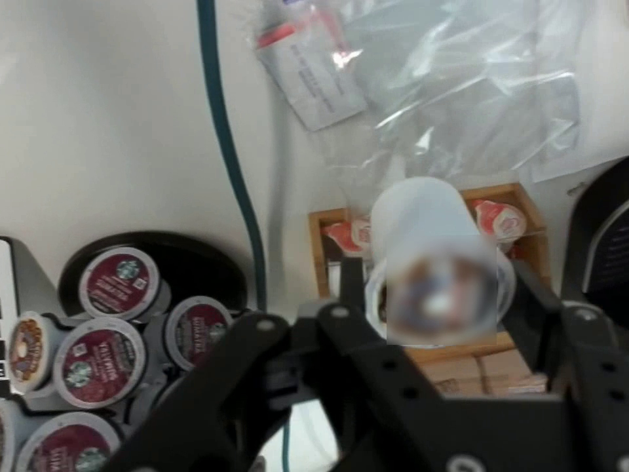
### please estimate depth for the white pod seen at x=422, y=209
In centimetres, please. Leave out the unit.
16.5

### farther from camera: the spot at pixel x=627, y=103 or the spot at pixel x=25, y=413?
spot at pixel x=627, y=103

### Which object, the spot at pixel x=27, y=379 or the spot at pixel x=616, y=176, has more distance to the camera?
spot at pixel x=616, y=176

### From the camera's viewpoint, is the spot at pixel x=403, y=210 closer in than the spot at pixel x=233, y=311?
yes

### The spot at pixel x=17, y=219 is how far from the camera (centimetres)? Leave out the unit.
35.6

